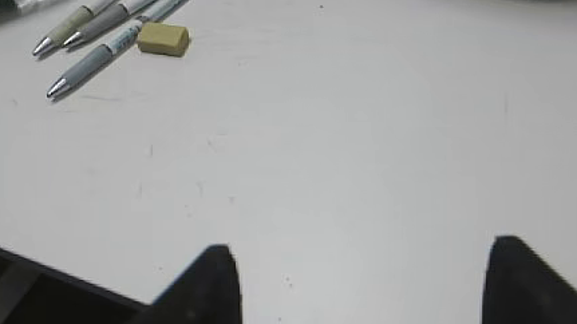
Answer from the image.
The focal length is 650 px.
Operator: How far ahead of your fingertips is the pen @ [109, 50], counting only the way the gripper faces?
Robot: 380 millimetres
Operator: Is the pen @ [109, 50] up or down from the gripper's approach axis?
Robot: Down
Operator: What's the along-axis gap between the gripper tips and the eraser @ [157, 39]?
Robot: 382 millimetres
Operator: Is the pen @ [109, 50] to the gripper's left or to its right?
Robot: Left
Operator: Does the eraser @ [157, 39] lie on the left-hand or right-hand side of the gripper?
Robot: Left
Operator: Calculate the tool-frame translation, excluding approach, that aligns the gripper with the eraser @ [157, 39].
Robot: 145 millimetres to the left; 52 millimetres down
